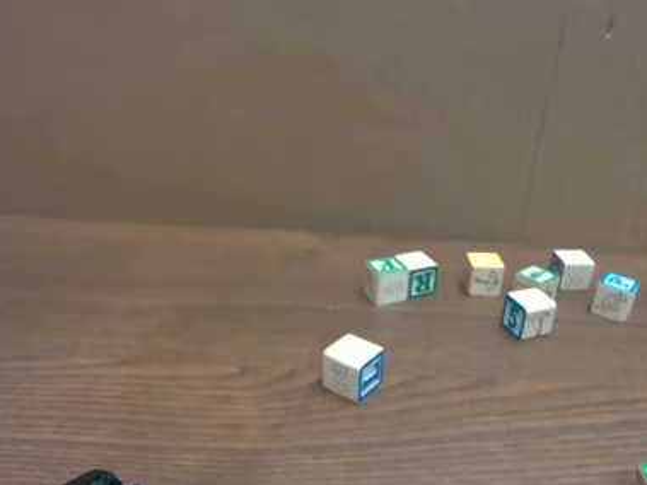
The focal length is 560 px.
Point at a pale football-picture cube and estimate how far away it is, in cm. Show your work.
Position in the image: (354, 357)
Edge pixels: (324, 352), (382, 381)
Span in pixels = √((382 - 324)² + (381 - 352)²) = 65 px
True span ≈ 4.5 cm
Distance = focal length · true span / span in pixels = 560 · 4.5 / 65 = 38.8 cm
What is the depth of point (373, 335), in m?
0.445
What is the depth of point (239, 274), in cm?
52.2
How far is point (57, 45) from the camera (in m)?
0.540
